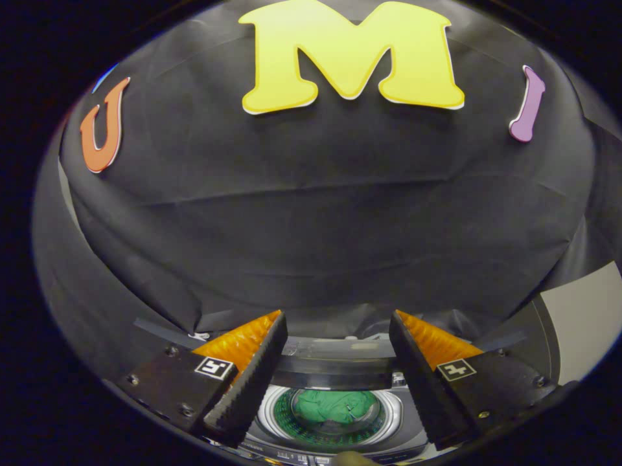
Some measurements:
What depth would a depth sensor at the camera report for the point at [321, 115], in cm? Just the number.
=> 26.5
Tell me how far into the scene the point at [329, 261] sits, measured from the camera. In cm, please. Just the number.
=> 51.3
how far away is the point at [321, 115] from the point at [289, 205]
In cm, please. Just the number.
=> 19.6
